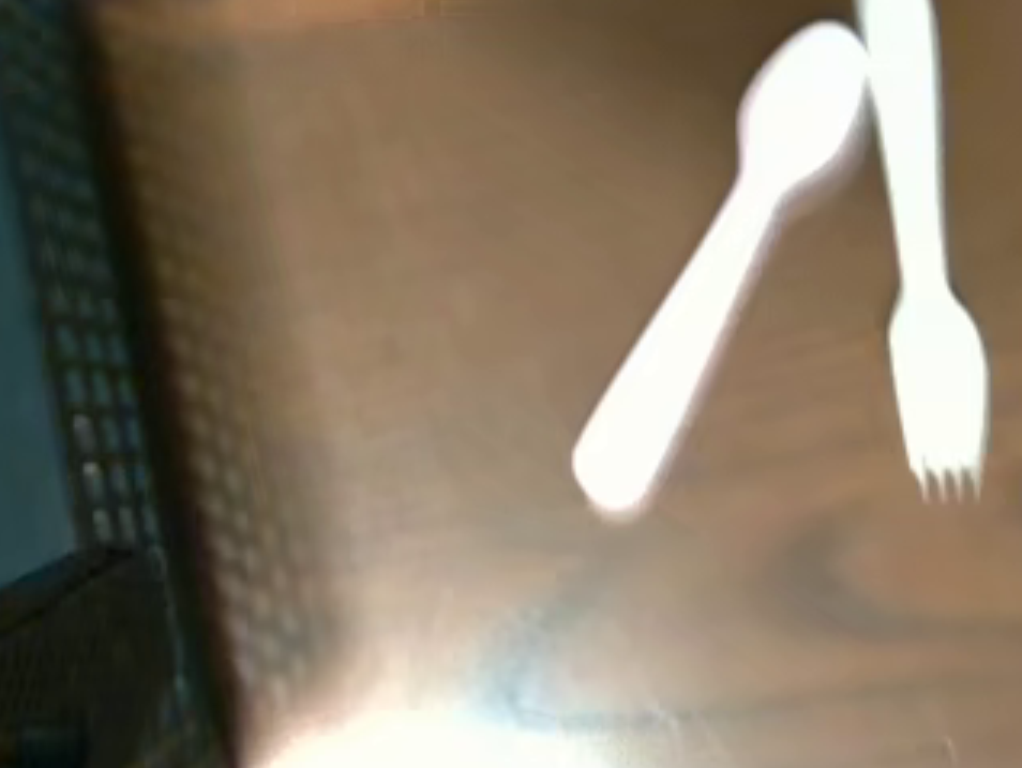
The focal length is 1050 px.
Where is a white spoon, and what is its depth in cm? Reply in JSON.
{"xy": [805, 98], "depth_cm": 33.1}
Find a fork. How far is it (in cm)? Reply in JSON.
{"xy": [933, 335], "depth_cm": 32.1}
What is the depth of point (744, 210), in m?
0.33
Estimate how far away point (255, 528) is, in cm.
31.3
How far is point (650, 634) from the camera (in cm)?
30.9
